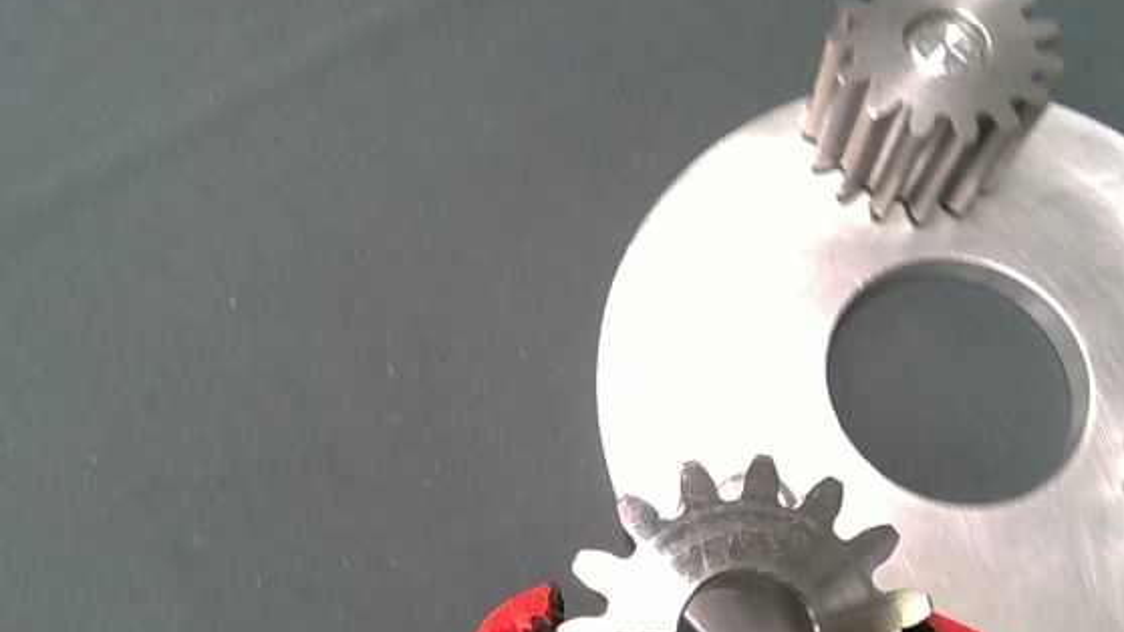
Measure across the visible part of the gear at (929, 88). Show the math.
Physical size ≈ 4.0 cm
Edge pixels: (834, 23), (1013, 147)
Size in pixels = √((1013 - 834)² + (147 - 23)²) = 218 px
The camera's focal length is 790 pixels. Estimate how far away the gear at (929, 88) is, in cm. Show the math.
Distance from the camera = focal length × physical size / size in pixels = 790 × 4.0 / 218 = 14.5 cm
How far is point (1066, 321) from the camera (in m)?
0.153
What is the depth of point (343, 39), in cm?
17.7
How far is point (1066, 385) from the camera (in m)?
0.154
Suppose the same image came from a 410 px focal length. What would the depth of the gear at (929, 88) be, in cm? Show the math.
Distance from the camera = focal length × physical size / size in pixels = 410 × 4.0 / 218 = 7.5 cm
